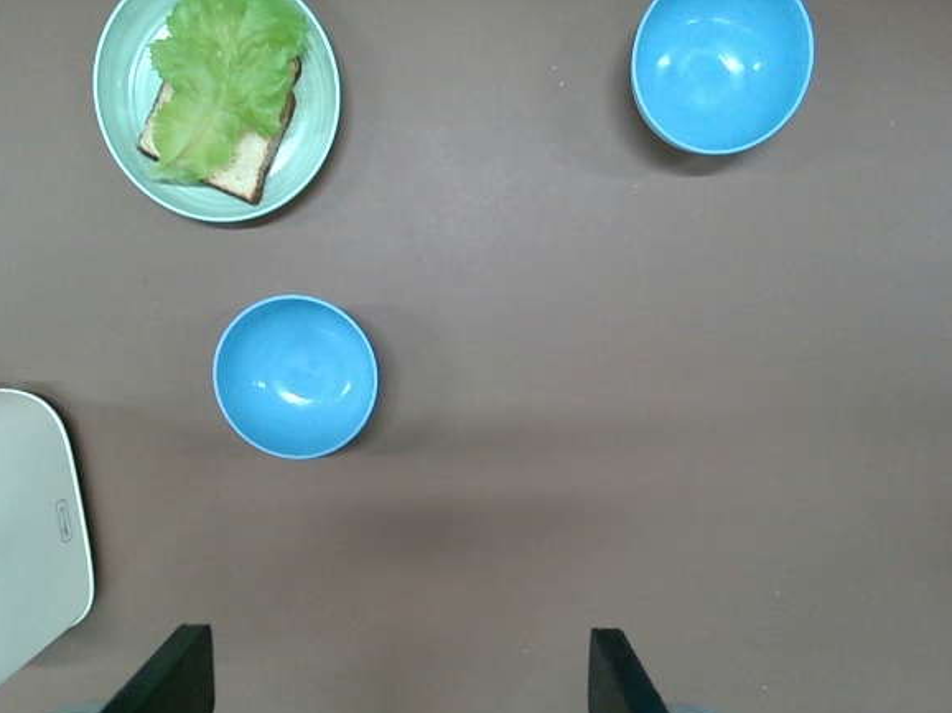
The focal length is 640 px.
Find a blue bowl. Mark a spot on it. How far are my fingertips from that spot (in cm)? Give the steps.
Where the fingertips would meet: pixel (404, 642), depth: about 16.4 cm
Blue bowl: pixel (720, 65), depth: about 51.4 cm
Forward = object depth - fingertip depth = 51.4 - 16.4 = 35.0 cm
Right of the fingertips: about 23.4 cm
Down from the fingertips: about -33.5 cm
Total distance = sqrt(forward^2 + right^2 + down^2) = sqrt(35.0^2 + 23.4^2 + (-33.5)^2) = 53.8 cm
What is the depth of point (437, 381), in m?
0.571
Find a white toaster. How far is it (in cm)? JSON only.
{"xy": [2, 559], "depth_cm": 48.1}
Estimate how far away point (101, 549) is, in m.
0.604
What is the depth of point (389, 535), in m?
0.596
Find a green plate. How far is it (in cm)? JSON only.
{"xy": [127, 84], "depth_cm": 52.0}
